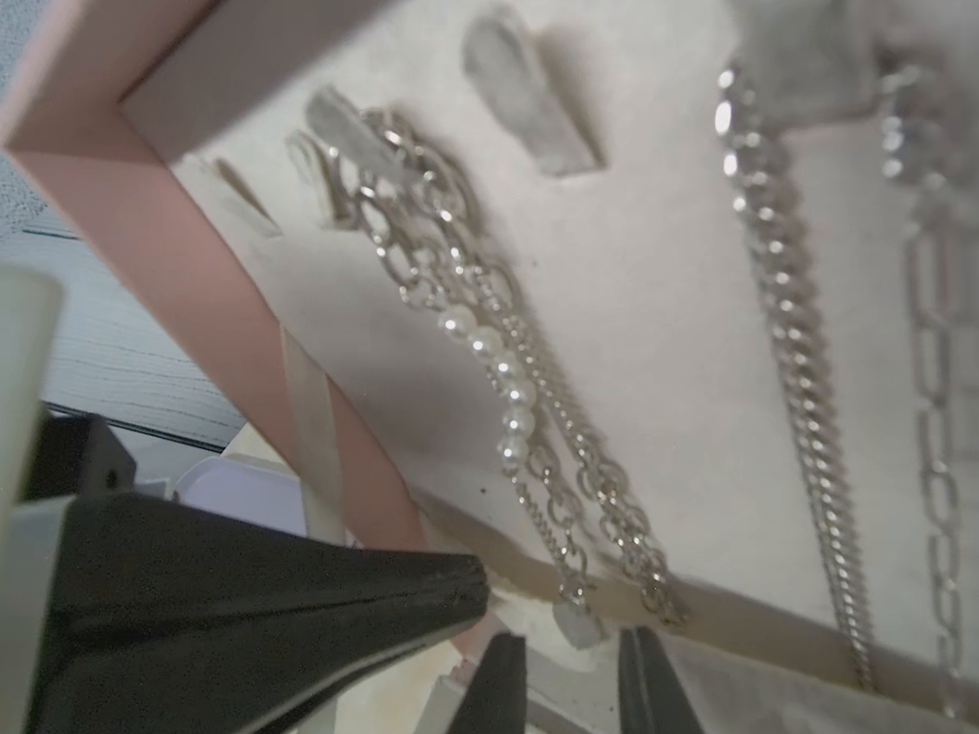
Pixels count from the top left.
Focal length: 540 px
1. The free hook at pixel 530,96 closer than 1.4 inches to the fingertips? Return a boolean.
False
